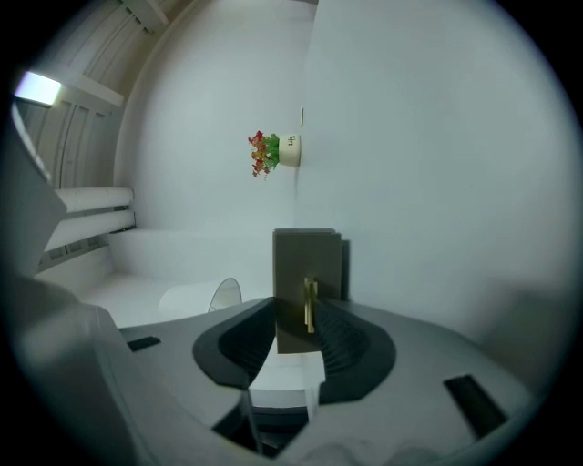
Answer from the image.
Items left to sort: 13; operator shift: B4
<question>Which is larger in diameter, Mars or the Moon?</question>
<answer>Mars is larger in diameter than the Moon.</answer>
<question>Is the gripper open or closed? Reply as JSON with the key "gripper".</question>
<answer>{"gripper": "open"}</answer>
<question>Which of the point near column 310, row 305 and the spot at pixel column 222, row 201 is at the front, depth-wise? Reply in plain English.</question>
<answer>Closer: the point near column 310, row 305</answer>
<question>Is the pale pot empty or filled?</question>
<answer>Filled with a plant</answer>
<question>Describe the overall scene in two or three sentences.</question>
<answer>A wide-angle camera looks past a gripper with black, ridged fingers towards a dark, flat rectangular object with a gold-coloured piece on it. Pale, plain surfaces fill most of the view, with a small potted plant with red flowers further away. Some white rounded shapes and a bright light are on the left.</answer>
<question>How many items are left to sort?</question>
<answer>13 items</answer>
